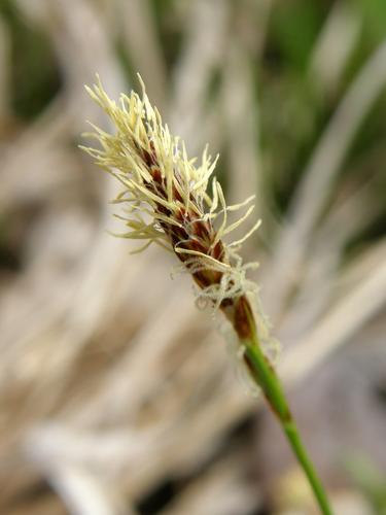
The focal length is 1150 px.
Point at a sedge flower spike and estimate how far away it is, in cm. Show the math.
Pixel: (175, 202)
Edge pixels: (97, 82), (266, 332)
Size in the image = sqrt((266 - 97)^2 + (332 - 82)^2) = 302 px
Physical size ≈ 2.0 cm
Depth = focal length * physical size / size in the image = 1150 * 2.0 / 302 = 7.6 cm
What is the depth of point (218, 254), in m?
0.08
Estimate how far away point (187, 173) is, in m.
0.08
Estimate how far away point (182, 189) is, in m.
0.08
